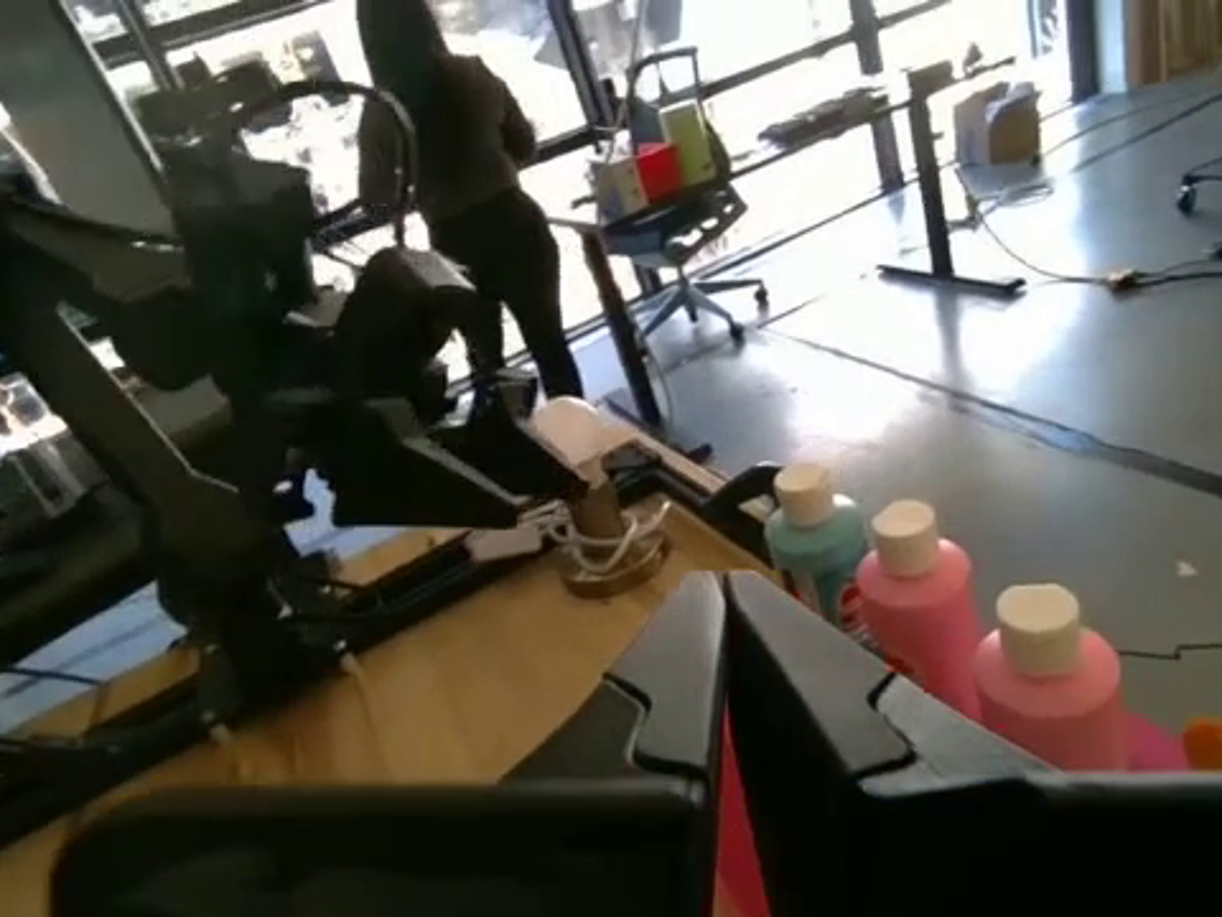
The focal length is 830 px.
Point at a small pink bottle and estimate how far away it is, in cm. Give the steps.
Pixel: (1042, 663)
Edges: (979, 685), (1119, 675)
Size in pixels = sqrt((1119 - 979)^2 + (685 - 675)^2) = 140 px
True size: about 4.7 cm
Depth = focal length * true size / size in pixels = 830 * 4.7 / 140 = 27.9 cm
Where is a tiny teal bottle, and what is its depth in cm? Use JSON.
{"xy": [818, 538], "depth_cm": 40.3}
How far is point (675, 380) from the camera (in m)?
3.252
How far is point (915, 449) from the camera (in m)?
2.294
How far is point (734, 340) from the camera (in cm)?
341.3
